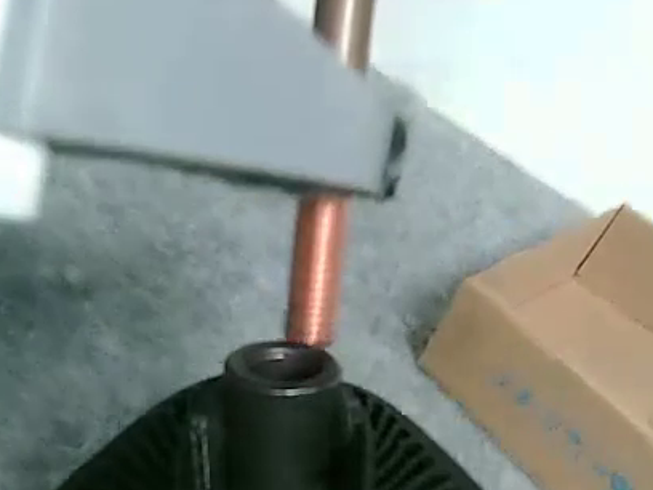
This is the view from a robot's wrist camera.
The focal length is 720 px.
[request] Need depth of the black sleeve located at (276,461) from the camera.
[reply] 4.3 in.
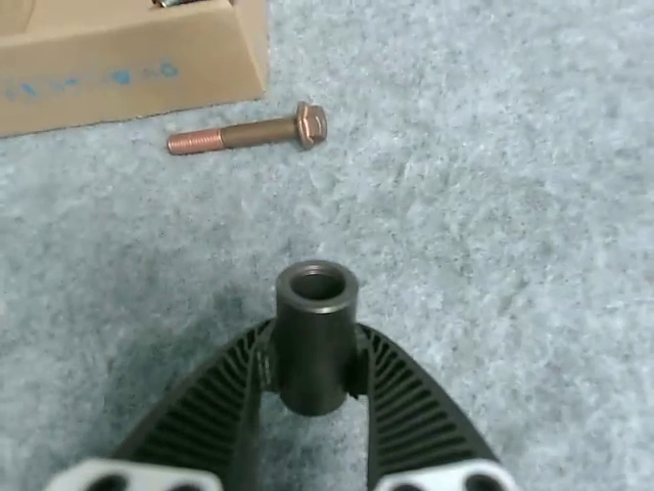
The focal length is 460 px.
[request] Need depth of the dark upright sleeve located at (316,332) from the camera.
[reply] 4.2 in.
